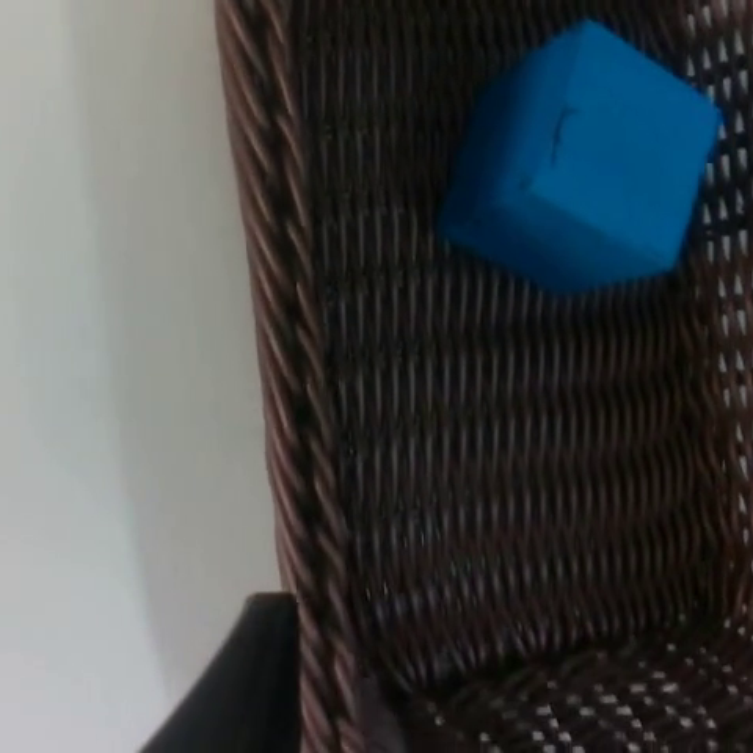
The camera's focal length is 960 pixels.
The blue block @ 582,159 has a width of 7.2 centimetres.
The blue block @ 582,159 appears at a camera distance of 25.1 centimetres.
